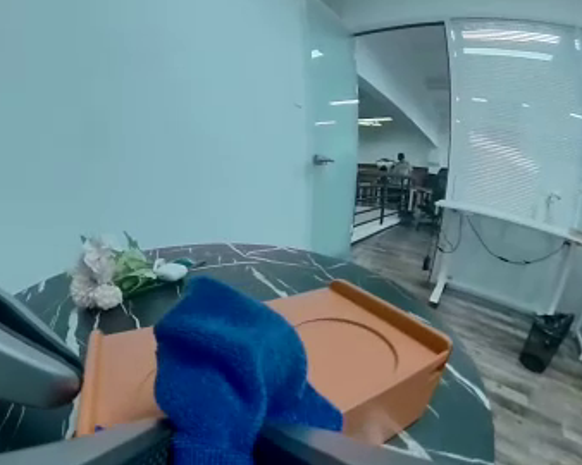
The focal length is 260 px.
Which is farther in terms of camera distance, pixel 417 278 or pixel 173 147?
pixel 417 278

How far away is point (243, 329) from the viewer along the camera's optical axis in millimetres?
96

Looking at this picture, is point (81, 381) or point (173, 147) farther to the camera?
point (173, 147)

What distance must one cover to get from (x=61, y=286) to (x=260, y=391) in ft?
1.832

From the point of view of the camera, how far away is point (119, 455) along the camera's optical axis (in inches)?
1.75

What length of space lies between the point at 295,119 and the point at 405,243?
258.0 cm

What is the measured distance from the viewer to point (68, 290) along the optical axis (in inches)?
14.95

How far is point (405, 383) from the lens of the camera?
146 mm

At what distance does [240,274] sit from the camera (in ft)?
1.625

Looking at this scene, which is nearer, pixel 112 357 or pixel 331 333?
pixel 112 357

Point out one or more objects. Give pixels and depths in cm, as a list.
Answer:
- box (365,341): 18.9 cm
- cloth (219,376): 8.4 cm

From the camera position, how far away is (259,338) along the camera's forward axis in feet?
0.315

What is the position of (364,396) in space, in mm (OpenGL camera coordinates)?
(48, -93, -136)

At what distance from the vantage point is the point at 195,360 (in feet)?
0.280

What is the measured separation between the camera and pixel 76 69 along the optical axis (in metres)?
0.787

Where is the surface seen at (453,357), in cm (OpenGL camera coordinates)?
(20.0, -13.3, -27.6)

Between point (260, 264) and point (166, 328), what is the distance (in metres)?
0.473

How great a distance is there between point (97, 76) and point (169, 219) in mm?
735
